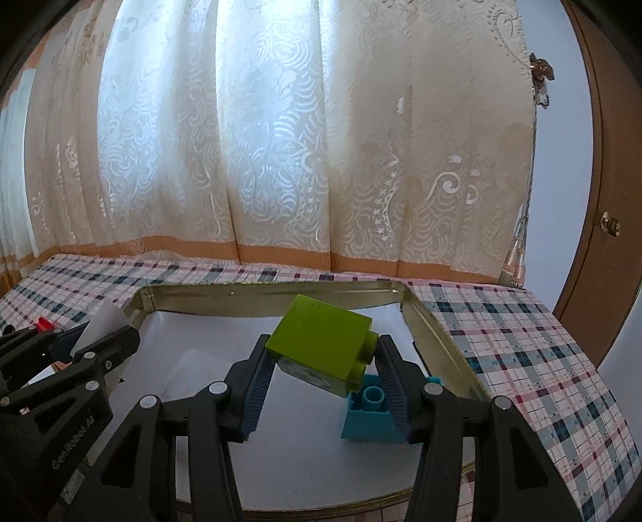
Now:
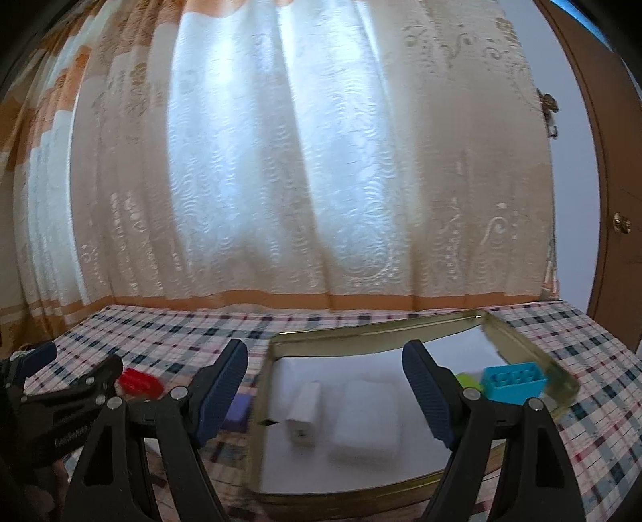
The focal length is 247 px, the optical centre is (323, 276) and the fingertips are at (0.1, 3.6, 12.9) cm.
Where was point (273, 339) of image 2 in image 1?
[143, 290]
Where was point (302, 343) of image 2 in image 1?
[174, 297]
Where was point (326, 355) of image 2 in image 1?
[202, 313]
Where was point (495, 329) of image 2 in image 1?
[414, 311]
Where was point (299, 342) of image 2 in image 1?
[170, 296]
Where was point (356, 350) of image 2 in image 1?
[235, 311]
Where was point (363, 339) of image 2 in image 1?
[243, 299]
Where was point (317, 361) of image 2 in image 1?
[192, 319]
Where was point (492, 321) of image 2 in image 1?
[411, 301]
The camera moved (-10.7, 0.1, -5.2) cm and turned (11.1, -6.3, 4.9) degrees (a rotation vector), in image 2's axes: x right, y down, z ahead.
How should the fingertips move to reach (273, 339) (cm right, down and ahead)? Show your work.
Match in image 1: (143, 290)
Lens distortion: too large to triangulate
Estimated depth ≈ 27.2 cm
Right of the camera ≈ -5.8 cm
Down from the camera ≈ 7.1 cm
Offset = (right, down, depth) - fingertips = (-5.8, 7.1, 27.2) - (0.1, 3.6, 12.9) = (-5.9, 3.5, 14.3) cm
Between the fingers? no
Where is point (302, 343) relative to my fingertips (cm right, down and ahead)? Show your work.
Match in image 1: (174, 297)
Lens distortion: too large to triangulate
Estimated depth ≈ 28.2 cm
Right of the camera ≈ -2.5 cm
Down from the camera ≈ 7.9 cm
Offset = (right, down, depth) - fingertips = (-2.5, 7.9, 28.2) - (0.1, 3.6, 12.9) = (-2.6, 4.3, 15.3) cm
Between the fingers? no
